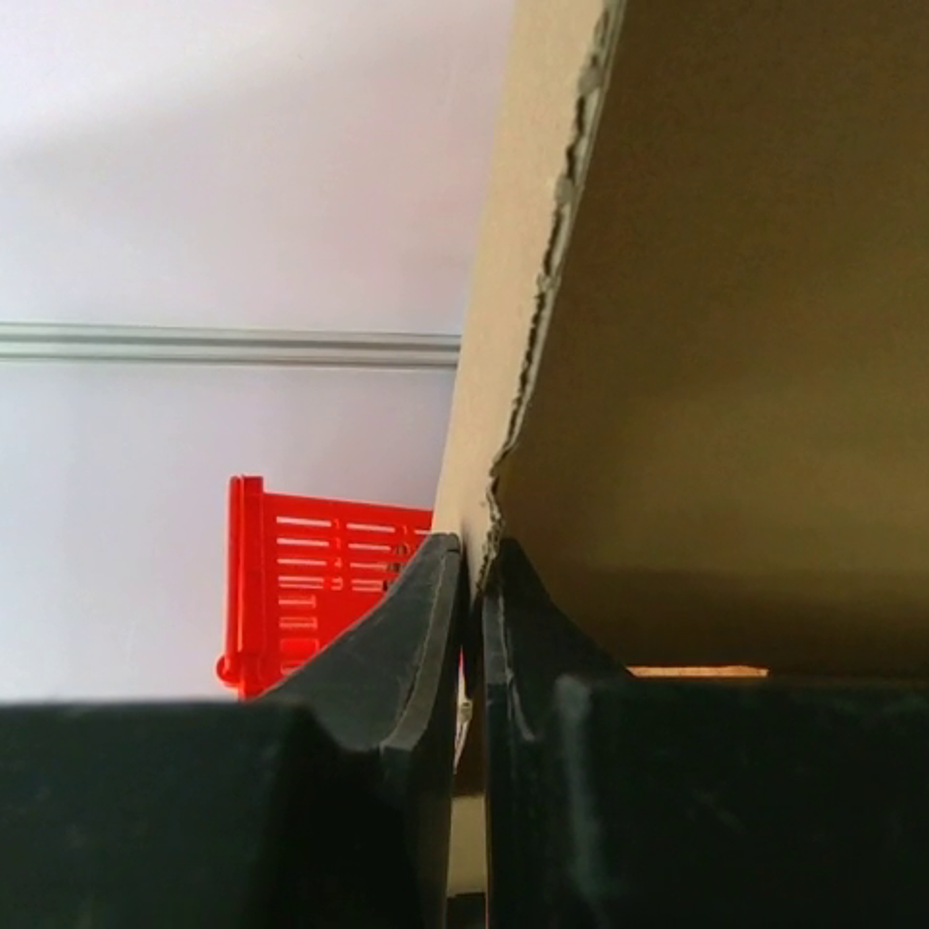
Prompt: If the camera had to dodge the red basket @ [322, 550], which way should it dodge, left or right?
(1) left (2) right
Response: (2) right

Prompt: The brown cardboard box @ [885, 271] gets reached by a sideways scan starting at the image centre if the scan goes which way, right or left?
(1) left (2) right
Response: (2) right

